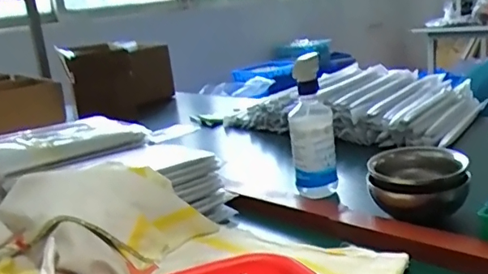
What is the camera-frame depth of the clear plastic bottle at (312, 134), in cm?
78.4
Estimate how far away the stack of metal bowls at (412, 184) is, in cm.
69.8
